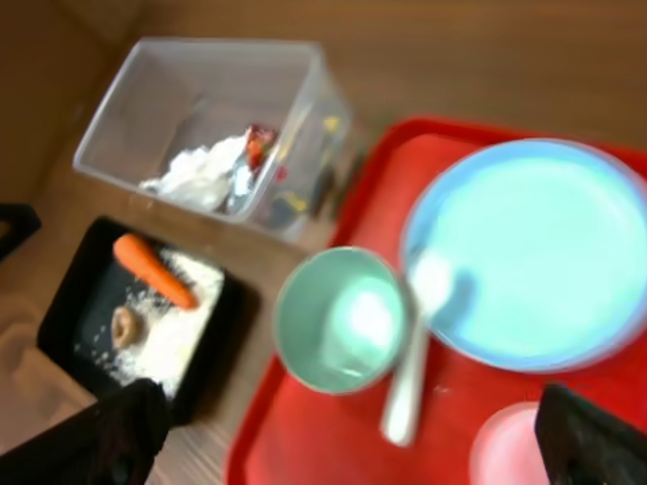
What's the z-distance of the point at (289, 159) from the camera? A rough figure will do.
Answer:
397 mm
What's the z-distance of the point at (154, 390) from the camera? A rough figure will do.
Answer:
93 mm
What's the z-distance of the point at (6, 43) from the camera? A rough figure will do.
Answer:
688 mm
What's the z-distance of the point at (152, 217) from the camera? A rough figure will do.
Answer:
598 mm
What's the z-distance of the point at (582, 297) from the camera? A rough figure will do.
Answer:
312 mm
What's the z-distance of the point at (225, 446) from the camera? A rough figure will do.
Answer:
429 mm
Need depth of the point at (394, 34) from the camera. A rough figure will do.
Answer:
494 mm
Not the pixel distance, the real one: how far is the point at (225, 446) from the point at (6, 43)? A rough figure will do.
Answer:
686 mm
